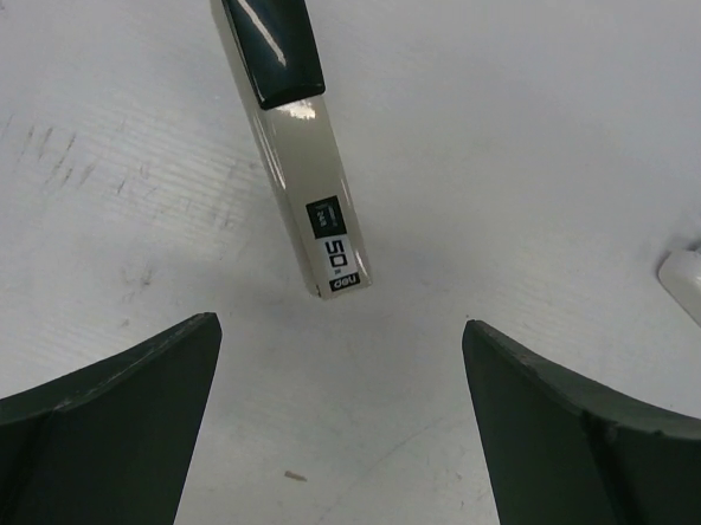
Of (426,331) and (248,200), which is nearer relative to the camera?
(248,200)

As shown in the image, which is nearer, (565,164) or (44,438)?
(44,438)

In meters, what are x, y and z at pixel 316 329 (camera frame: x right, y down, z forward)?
(-0.017, 0.034, 0.233)

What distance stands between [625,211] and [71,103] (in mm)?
281

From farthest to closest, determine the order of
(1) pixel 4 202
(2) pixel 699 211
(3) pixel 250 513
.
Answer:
(2) pixel 699 211 > (3) pixel 250 513 > (1) pixel 4 202

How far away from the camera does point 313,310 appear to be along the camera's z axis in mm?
232

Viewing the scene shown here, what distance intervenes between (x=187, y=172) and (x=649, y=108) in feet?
0.79

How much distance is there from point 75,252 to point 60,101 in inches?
2.63

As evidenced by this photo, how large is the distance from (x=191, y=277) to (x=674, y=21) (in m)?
0.28

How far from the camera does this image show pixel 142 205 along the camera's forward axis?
0.705 ft

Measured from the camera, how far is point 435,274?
24.0 cm

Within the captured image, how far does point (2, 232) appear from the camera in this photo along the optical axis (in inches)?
8.15

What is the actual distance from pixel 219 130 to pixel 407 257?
109 mm

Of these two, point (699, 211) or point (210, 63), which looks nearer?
point (210, 63)

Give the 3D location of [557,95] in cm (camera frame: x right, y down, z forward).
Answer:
(10.7, -8.6, 24.0)

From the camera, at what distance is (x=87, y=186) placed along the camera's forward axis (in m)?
0.21

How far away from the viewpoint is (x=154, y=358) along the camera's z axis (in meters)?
0.10

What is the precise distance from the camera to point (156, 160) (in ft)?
0.70

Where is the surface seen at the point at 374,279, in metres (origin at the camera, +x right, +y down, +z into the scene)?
(0.012, 0.009, 0.235)

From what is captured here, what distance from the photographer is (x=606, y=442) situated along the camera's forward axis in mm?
63

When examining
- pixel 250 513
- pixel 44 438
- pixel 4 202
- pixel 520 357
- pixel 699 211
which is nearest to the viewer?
pixel 44 438

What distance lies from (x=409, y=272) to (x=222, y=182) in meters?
0.10

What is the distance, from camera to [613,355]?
0.856 feet
